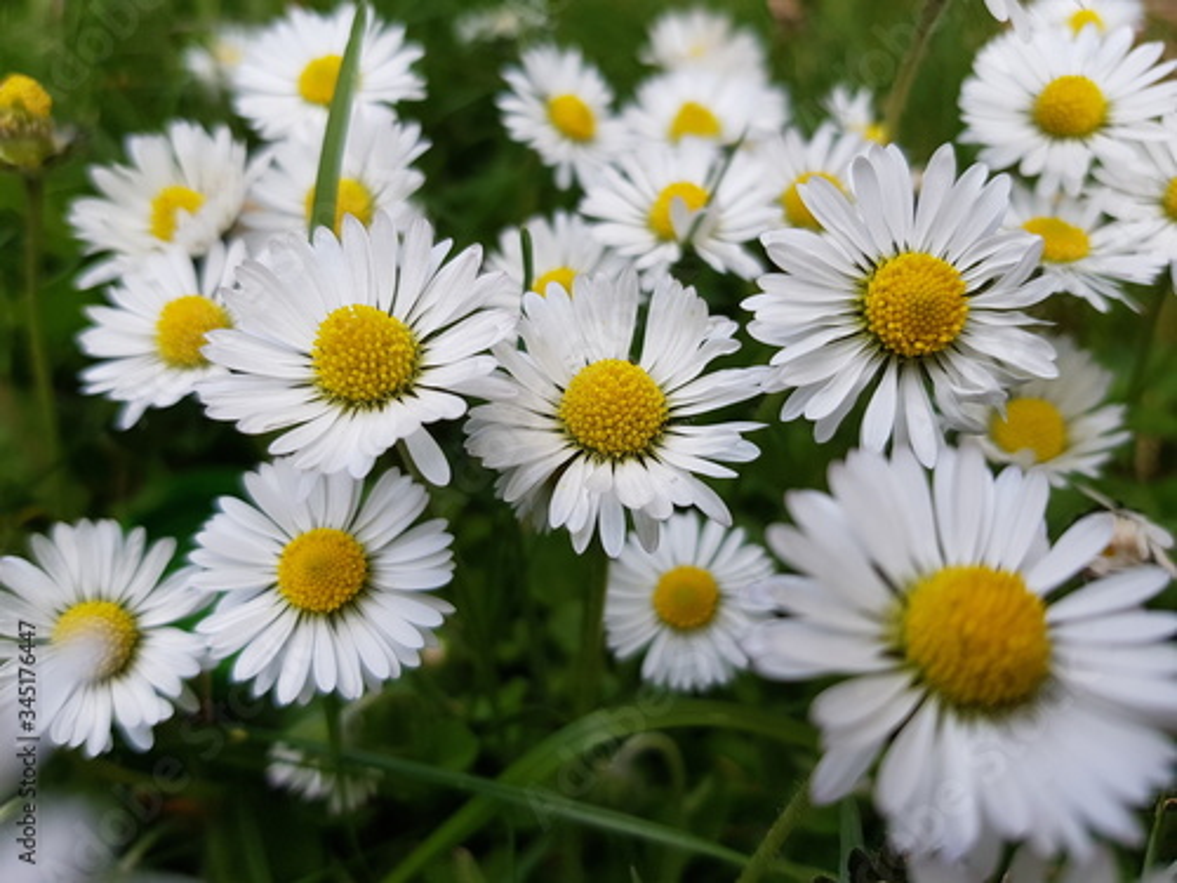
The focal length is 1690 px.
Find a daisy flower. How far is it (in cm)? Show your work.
Location: (900, 302)
Opposite edges: (787, 420), (1003, 177)
Span in pixels = √((1003 − 787)² + (420 − 177)²) = 325 px
Real span ≈ 2.2 cm
Distance = focal length × real span ÷ span in pixels = 1690 × 2.2 ÷ 325 = 11.4 cm
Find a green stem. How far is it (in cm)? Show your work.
Location: (38, 337)
Opposite edges: (27, 175), (60, 516)
Span in pixels = √((60 − 27)² + (516 − 175)²) = 343 px
Real span ≈ 2.9 cm
Distance = focal length × real span ÷ span in pixels = 1690 × 2.9 ÷ 343 = 14.3 cm
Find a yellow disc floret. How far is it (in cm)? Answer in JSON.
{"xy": [975, 636], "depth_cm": 9.4}
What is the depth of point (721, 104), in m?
0.177
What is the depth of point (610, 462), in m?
0.114
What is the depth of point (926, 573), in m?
0.098
